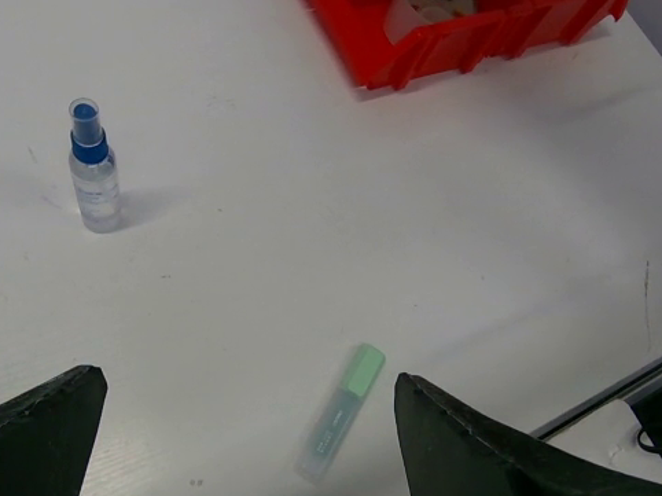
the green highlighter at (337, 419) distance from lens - 42 centimetres
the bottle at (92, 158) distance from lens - 35 centimetres
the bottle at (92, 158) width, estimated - 3 centimetres
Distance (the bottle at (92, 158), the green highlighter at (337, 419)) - 26 centimetres
